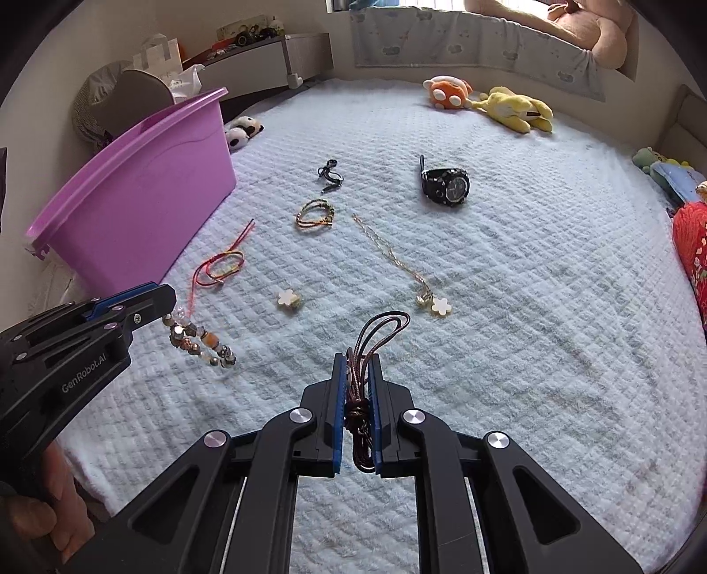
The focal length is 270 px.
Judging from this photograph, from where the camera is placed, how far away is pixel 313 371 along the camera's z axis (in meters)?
0.225

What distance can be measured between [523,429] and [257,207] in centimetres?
42.4

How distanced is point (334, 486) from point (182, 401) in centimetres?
16.2

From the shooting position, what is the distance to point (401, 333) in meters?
0.237

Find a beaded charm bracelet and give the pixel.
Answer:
(199, 342)

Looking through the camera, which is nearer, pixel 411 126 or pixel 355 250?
pixel 355 250

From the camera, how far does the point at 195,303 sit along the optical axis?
0.907ft

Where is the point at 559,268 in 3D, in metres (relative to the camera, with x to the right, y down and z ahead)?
(0.255, -0.041, 0.267)

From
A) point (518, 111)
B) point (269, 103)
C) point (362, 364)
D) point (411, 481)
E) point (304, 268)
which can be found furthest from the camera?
point (269, 103)

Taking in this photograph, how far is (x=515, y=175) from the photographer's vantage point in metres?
0.389

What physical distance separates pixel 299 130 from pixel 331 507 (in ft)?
2.266

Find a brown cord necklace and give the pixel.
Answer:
(379, 329)

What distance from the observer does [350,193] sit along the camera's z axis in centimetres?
37.2

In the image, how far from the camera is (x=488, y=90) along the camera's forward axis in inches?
31.02

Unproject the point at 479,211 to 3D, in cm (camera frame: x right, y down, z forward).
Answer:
(17.2, -12.4, 33.2)

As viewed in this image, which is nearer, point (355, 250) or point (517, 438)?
point (517, 438)

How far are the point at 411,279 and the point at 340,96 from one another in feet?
2.720

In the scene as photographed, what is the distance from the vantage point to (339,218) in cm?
34.2

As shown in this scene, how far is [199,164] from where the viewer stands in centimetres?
30.8
